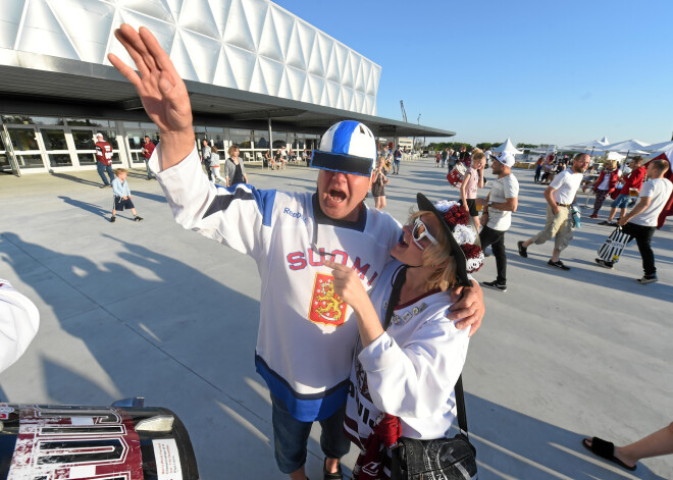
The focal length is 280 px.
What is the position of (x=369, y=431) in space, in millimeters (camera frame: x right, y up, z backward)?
(167, -966, -1420)

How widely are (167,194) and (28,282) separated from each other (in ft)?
14.6

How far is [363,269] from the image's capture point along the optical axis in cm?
139

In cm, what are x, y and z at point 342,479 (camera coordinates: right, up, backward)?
(4, -159, -187)

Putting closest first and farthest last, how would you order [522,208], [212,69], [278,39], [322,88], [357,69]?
[522,208] → [212,69] → [278,39] → [322,88] → [357,69]

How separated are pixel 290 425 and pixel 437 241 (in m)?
1.26

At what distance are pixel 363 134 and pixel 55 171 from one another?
1837 centimetres

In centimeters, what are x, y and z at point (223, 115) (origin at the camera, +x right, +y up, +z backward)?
(-742, 819, -1856)

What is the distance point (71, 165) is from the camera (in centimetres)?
1407

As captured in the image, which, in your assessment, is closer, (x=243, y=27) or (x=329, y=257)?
(x=329, y=257)

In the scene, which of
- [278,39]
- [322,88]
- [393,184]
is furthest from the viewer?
[322,88]

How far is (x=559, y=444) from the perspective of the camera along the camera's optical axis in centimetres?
207

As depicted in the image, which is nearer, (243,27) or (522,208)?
(522,208)

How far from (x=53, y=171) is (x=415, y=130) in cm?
2769

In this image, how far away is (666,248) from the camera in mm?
6441

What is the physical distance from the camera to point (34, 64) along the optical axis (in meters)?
6.86

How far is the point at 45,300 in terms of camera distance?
11.3 ft

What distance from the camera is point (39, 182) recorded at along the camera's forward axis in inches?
420

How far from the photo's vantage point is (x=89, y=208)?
291 inches

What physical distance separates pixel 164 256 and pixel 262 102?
30.6 feet

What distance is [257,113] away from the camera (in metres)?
15.9

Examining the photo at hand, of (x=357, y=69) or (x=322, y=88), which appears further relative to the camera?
(x=357, y=69)

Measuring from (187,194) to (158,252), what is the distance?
4.60 meters
